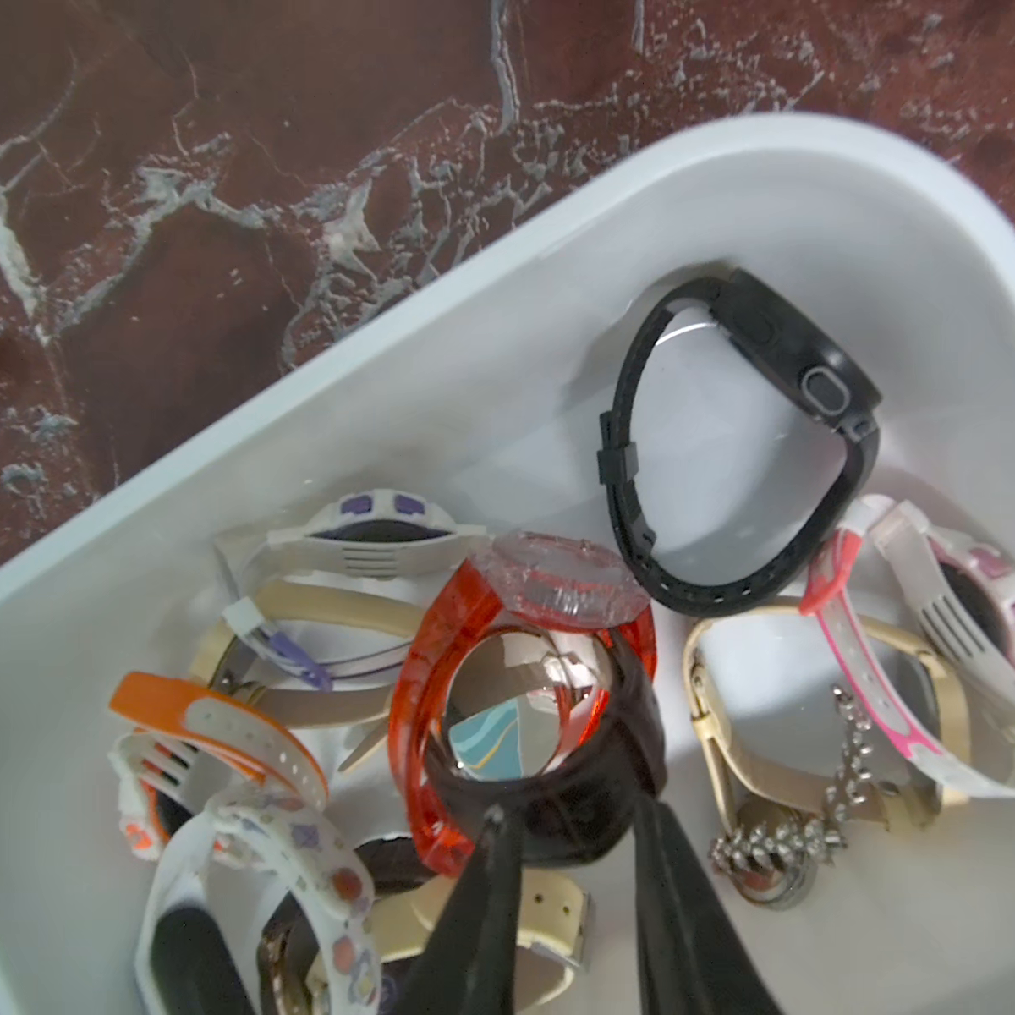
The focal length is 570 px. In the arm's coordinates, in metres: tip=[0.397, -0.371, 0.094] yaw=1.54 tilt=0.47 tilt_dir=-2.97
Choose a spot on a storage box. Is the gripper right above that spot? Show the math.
Storage box: at (384, 378)
Where the gripper would land: (603, 681)
Gap right in the picture ≈ -0.042 m
Gap up in the picture ≈ 0.075 m
Picture right, in the arm's axes = (cos(yaw), sin(yaw)) = (cos(1.54), sin(1.54)) = (0.031, 1.000)
Picture up, in the arm's axes = (-sin(yaw), cos(yaw)) = (-1.000, 0.031)
Move = gap right × picture right + gap up × picture up = -0.042 × (0.031, 1.000) + 0.075 × (-1.000, 0.031) = (-0.076, -0.040) m
New position = tip + move = (0.397, -0.371) + (-0.076, -0.040) = (0.321, -0.411) m
Length of the move = √((-0.076)² + (-0.040)²) = 0.086 m
Lined up (within 0.02 m)? 0.086 ≥ 0.02, so no
